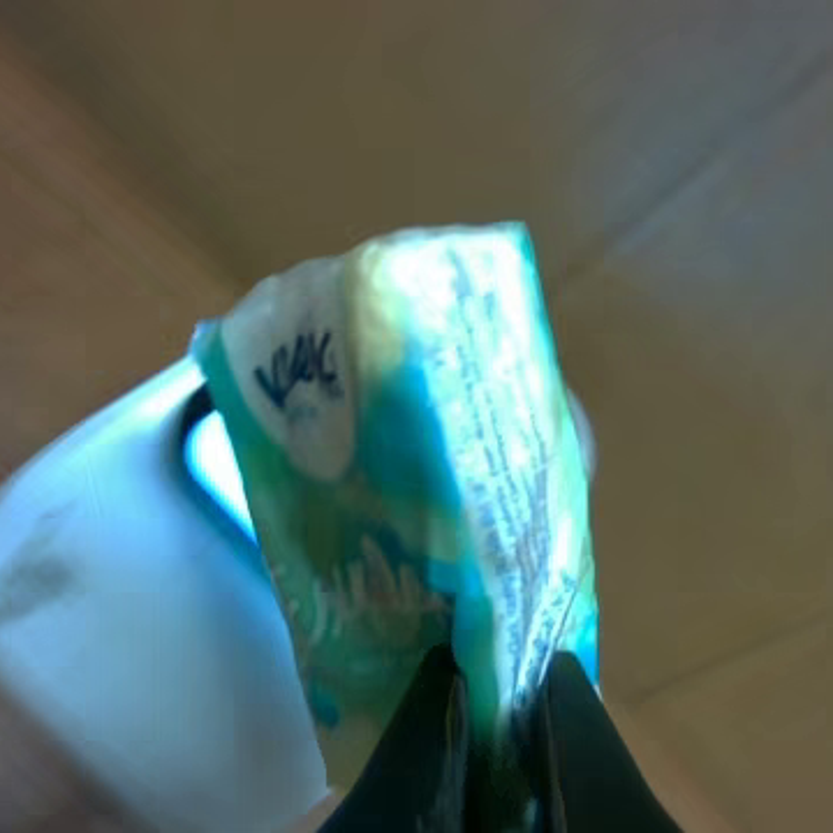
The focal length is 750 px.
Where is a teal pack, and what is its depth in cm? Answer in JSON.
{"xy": [378, 359], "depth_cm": 7.8}
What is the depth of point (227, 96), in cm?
26.0
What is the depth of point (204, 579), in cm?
14.6
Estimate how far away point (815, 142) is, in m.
0.20
